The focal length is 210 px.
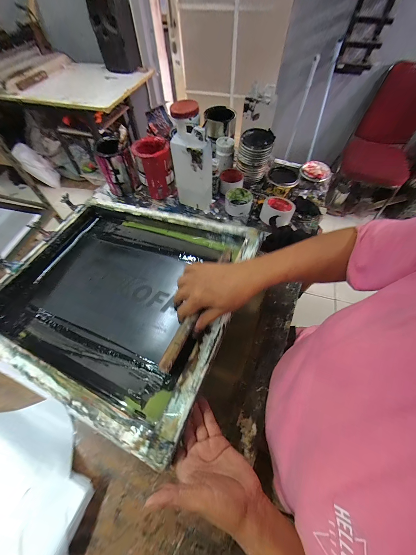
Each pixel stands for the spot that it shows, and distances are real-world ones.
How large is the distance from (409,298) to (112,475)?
52.8 centimetres

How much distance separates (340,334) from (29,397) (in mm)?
596

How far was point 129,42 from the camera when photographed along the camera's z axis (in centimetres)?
144.3

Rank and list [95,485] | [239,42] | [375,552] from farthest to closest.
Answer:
[239,42], [95,485], [375,552]

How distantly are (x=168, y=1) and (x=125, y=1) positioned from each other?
0.995ft

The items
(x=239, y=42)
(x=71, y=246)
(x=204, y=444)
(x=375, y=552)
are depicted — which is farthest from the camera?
(x=239, y=42)

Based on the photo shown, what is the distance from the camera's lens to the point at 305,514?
21.6 centimetres

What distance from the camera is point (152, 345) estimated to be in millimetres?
407

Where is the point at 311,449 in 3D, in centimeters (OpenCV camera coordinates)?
(11.5, 19.0, 23.0)

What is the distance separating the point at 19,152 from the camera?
1814 millimetres

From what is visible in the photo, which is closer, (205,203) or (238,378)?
(238,378)

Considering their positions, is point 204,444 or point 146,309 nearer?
point 204,444

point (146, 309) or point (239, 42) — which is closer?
point (146, 309)

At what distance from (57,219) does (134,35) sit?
4.527 feet

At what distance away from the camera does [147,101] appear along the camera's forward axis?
5.705ft

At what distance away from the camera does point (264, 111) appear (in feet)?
2.138

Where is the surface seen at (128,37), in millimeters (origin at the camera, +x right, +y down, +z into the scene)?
(-542, -1640, 1422)

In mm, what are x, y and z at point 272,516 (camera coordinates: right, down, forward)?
(75, 278, 242)

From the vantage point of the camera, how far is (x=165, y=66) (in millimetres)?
1641

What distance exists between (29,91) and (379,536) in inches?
92.70

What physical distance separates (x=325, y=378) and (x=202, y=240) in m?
0.394

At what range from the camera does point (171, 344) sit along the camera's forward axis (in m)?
0.309

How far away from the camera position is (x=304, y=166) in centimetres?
78.0
